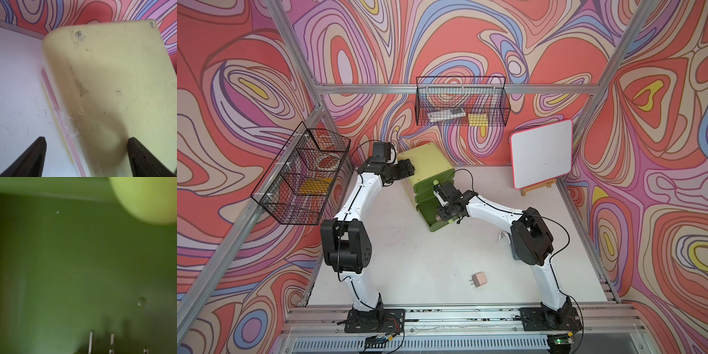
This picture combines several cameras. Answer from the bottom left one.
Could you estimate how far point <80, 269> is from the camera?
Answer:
5.8 inches.
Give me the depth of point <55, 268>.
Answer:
5.9 inches.
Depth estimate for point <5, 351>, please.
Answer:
5.7 inches.
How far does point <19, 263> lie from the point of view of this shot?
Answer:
6.0 inches.
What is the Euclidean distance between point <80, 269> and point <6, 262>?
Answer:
1.8 inches.
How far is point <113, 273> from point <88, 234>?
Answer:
1.1 inches.
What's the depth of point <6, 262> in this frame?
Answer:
6.0 inches.
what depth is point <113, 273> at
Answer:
5.7 inches.
